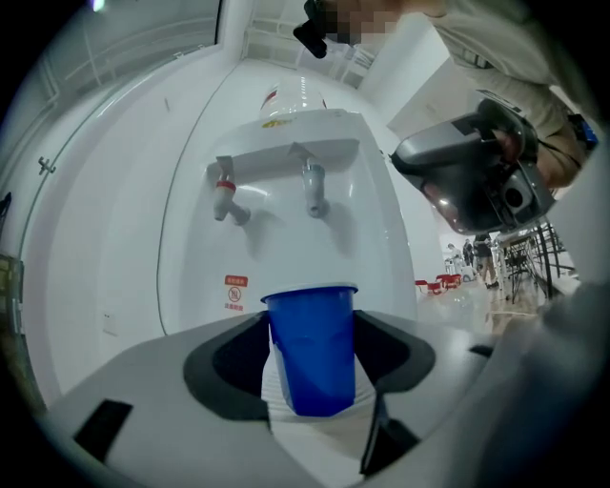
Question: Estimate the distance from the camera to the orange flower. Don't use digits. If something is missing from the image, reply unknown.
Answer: unknown

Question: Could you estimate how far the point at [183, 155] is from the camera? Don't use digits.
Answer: Forty-four centimetres

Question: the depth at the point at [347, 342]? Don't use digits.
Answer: Seven centimetres

